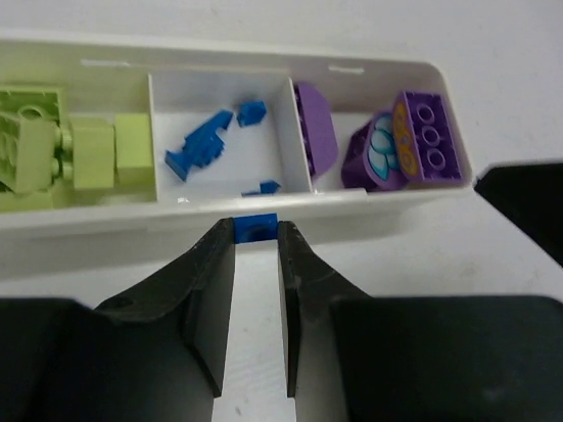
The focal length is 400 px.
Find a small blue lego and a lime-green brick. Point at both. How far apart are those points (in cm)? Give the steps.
Small blue lego: at (201, 148), depth ≈ 23.8 cm
Lime-green brick: at (134, 141), depth ≈ 21.5 cm
Gap across the image ≈ 3.2 cm
Depth gap = 23.8 - 21.5 = 2.3 cm
Straight-line distance = √(gap across the image² + depth gap²) = √(3.2² + 2.3²) = 3.9 cm
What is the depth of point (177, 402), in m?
0.065
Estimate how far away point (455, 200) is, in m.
0.320
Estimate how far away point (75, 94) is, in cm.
23.1
